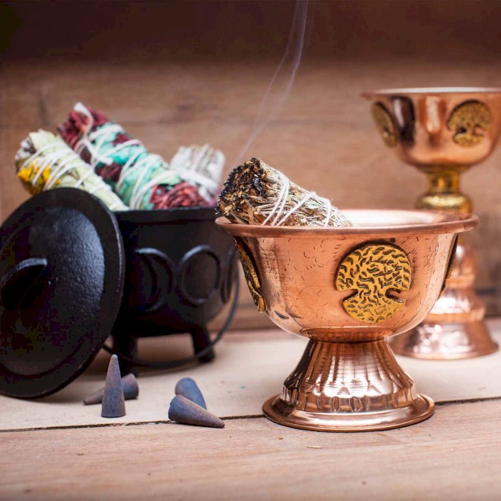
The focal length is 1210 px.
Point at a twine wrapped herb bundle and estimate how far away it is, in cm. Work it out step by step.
Pixel: (126, 163)
Edge pixels: (67, 120), (199, 205)
Size in the image = √((199 − 67)² + (205 − 120)²) = 157 px
Real size ≈ 7.6 cm
Distance from the camera = focal length × real size ÷ size in the image = 1210 × 7.6 ÷ 157 = 58.6 cm
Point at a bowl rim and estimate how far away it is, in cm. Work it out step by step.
Pixel: (367, 232)
Edge pixels: (218, 226), (476, 222)
Size in the image = √((476 − 218)² + (226 − 222)²) = 258 px
Real size ≈ 10.1 cm
Distance from the camera = focal length × real size ÷ size in the image = 1210 × 10.1 ÷ 258 = 47.4 cm
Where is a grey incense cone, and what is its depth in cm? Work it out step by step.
Pixel: (113, 391)
Edge pixels: (113, 417), (114, 355)
Size in the image = √((114 − 113)² + (417 − 355)²) = 62 px
Real size ≈ 2.6 cm
Distance from the camera = focal length × real size ÷ size in the image = 1210 × 2.6 ÷ 62 = 50.7 cm
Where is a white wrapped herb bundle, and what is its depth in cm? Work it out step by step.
Pixel: (273, 199)
Edge pixels: (224, 186), (351, 223)
Size in the image = √((351 − 224)² + (223 − 186)²) = 132 px
Real size ≈ 5.3 cm
Distance from the camera = focal length × real size ÷ size in the image = 1210 × 5.3 ÷ 132 = 48.6 cm
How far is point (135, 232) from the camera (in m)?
0.564
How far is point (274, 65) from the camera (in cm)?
68.4
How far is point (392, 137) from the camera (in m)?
0.628
